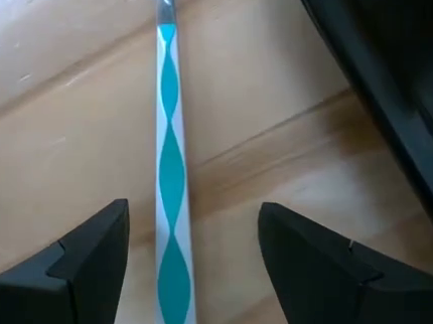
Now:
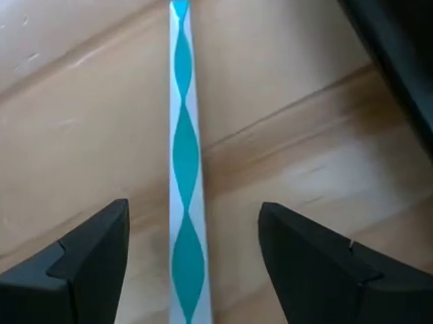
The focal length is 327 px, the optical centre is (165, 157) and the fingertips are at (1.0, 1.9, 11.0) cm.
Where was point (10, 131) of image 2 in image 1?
out of view
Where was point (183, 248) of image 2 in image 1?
[168, 268]
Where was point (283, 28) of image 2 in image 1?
[268, 52]
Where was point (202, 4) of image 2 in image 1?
[190, 29]
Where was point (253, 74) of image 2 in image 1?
[239, 96]
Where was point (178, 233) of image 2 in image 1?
[163, 254]
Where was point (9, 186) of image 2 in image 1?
out of view
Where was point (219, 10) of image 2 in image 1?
[205, 34]
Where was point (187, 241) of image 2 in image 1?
[172, 261]
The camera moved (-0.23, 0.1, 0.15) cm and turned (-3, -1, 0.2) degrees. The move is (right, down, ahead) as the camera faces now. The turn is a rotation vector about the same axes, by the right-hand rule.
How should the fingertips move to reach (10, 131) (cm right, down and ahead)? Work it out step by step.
Same point in image 1: out of view, so can't triangulate
Depth by eye ~ 12.5 cm
Right of the camera = (x - centre x) * depth / focal length = (10 - 165) * 12.5 / 327 = -5.9 cm
Down from the camera = (y - centre y) * depth / focal length = (131 - 157) * 12.5 / 327 = -1.0 cm
Offset = (right, down, depth) - fingertips = (-5.9, -1.0, 12.5) - (1.0, 1.9, 11.0) = (-6.9, -2.9, 1.5) cm
Between the fingers? no
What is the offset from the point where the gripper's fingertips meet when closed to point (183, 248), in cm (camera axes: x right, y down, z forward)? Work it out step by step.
Same point in image 1: (168, 268)
Lens distortion: small
Corrected for the turn = (168, 268) rotated by (3, 1, -0.2) degrees = (174, 249)
Parallax in x = 174 - 183 = -9 px, too small to triangulate
Depth by eye ~ 10.3 cm
Right of the camera = (x - centre x) * depth / focal length = (183 - 165) * 10.3 / 327 = 0.6 cm
Down from the camera = (y - centre y) * depth / focal length = (248 - 157) * 10.3 / 327 = 2.9 cm
Offset = (right, down, depth) - fingertips = (0.6, 2.9, 10.3) - (1.0, 1.9, 11.0) = (-0.4, 1.0, -0.7) cm
Between the fingers? yes
